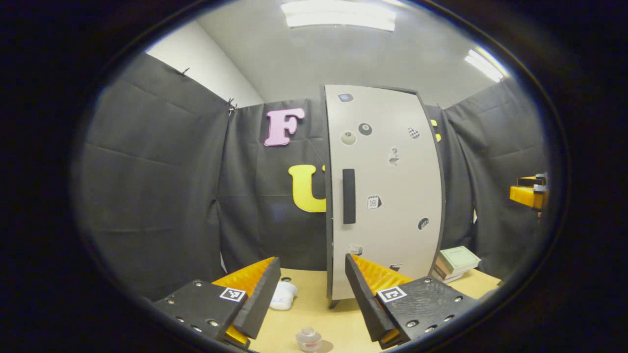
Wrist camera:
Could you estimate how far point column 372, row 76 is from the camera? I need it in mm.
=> 1864 mm
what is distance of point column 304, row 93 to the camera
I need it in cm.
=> 255.1 cm
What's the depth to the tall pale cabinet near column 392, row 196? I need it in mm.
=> 391 mm
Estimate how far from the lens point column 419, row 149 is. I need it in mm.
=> 401 mm
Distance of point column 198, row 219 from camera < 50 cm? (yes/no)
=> No
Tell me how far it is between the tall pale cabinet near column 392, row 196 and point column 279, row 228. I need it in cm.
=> 78.3 cm
